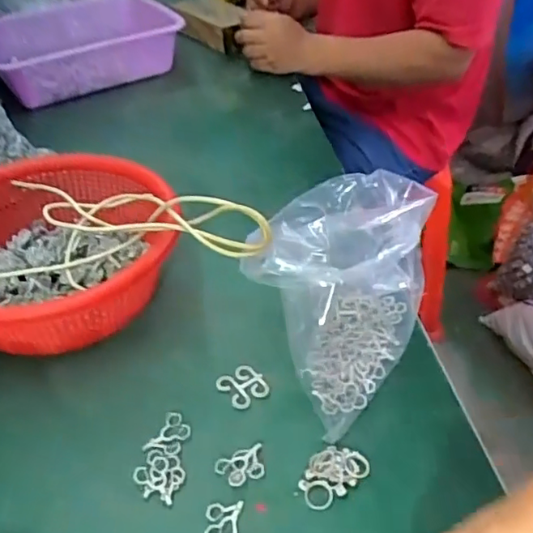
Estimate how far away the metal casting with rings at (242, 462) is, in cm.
41.3
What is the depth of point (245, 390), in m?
0.465
